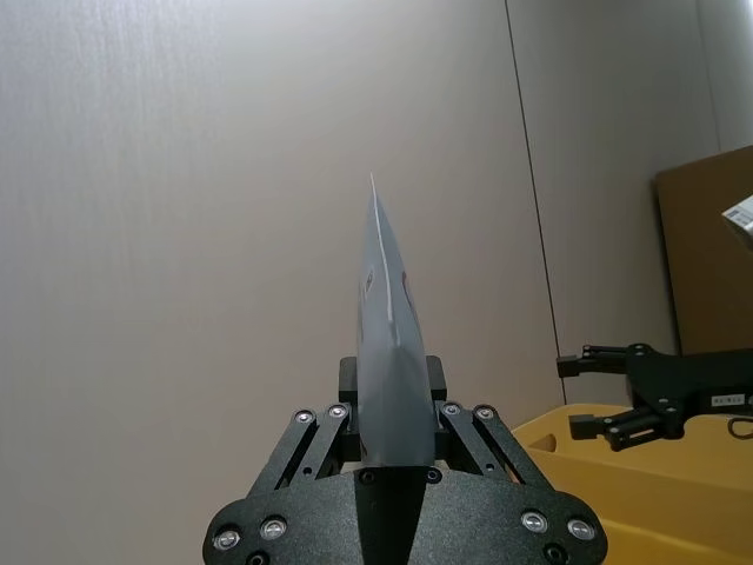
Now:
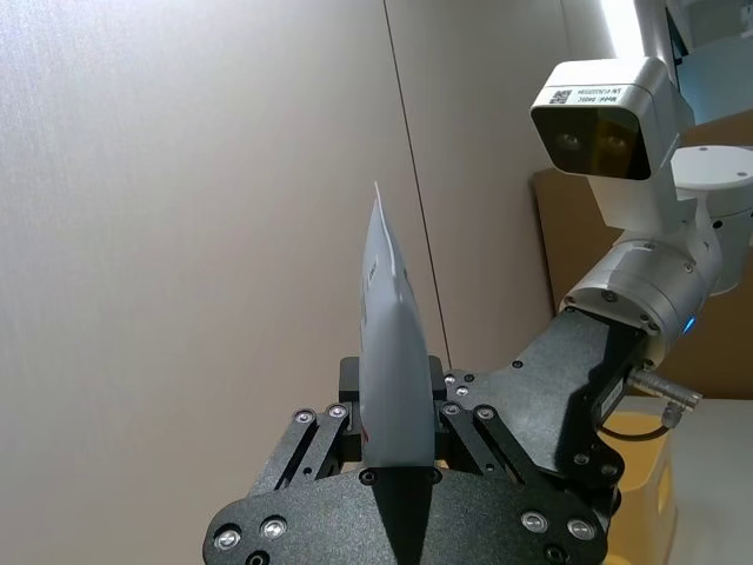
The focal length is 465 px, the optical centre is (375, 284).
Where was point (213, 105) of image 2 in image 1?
[351, 98]
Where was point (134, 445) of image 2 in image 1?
[274, 390]
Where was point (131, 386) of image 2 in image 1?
[273, 338]
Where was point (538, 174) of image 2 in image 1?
[661, 174]
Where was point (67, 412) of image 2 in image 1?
[225, 352]
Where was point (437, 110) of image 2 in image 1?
[555, 107]
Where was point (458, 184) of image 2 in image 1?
[574, 182]
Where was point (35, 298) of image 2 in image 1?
[208, 253]
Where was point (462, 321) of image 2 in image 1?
[574, 321]
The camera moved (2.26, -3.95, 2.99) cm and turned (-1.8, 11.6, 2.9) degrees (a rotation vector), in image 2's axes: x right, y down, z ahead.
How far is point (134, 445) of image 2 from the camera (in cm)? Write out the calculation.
Match in image 1: (274, 390)
Lens distortion: small
Corrected for the turn = (274, 390) rotated by (1.8, -11.6, -2.9) degrees = (176, 389)
Shift in y = 389 - 445 = -56 px
Pixels from centre = 389 - 284 = 105 px
Depth = (focal length * move down - pixels from centre * move ahead) / shift = (465 * (-3.95) - 105 * 2.99) / (-56) = (-1836.75 - 313.95) / (-56) = -2150.7 / (-56) = 38.4 cm
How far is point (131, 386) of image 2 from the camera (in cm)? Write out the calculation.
Match in image 1: (273, 338)
Lens distortion: small
Corrected for the turn = (273, 338) rotated by (1.8, -11.6, -2.9) degrees = (172, 334)
Shift in y = 334 - 386 = -52 px
Pixels from centre = 334 - 284 = 50 px
Depth = (focal length * move down - pixels from centre * move ahead) / shift = (465 * (-3.95) - 50 * 2.99) / (-52) = (-1836.75 - 149.5) / (-52) = -1986.25 / (-52) = 38.2 cm
